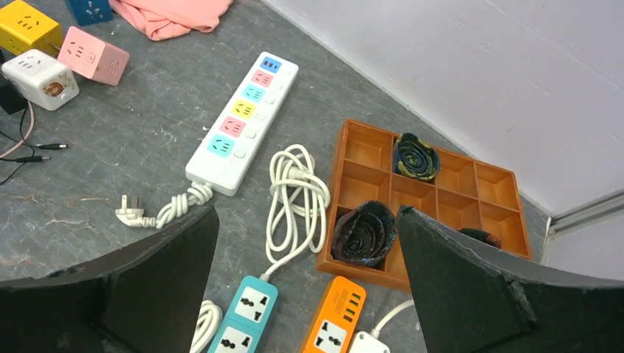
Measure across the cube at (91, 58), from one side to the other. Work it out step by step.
Actual size ~ 6.0 cm
Edge pixels: (83, 76), (101, 39)
Apparent size = sqrt((101 - 83)**2 + (76 - 39)**2) = 41 px
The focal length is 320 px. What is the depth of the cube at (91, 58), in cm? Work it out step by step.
Distance from the camera = focal length * actual size / apparent size = 320 * 6.0 / 41 = 46.8 cm
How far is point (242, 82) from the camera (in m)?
0.560
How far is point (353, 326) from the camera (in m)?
0.404
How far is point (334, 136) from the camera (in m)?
0.592
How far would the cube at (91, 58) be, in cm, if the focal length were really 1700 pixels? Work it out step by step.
Distance from the camera = focal length * actual size / apparent size = 1700 * 6.0 / 41 = 248.8 cm
